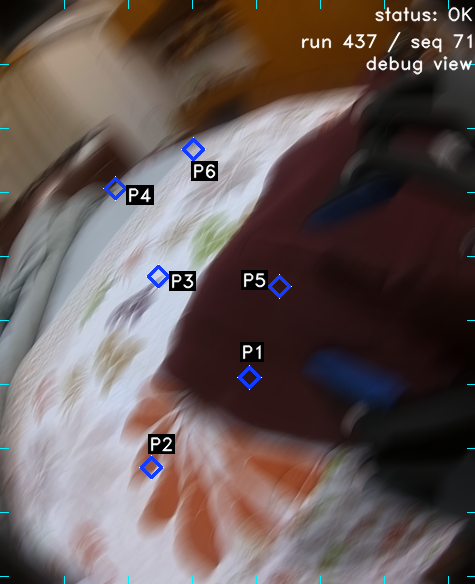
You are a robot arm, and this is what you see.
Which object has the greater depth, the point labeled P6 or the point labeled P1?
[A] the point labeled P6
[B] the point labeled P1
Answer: A
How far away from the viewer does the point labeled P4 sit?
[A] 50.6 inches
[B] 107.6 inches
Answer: A
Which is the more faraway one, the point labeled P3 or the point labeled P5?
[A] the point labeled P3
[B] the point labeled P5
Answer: A
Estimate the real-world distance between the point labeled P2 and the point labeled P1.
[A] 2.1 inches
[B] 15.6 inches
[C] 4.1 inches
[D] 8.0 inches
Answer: C
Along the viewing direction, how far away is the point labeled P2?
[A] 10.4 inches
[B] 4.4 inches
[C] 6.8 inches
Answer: B
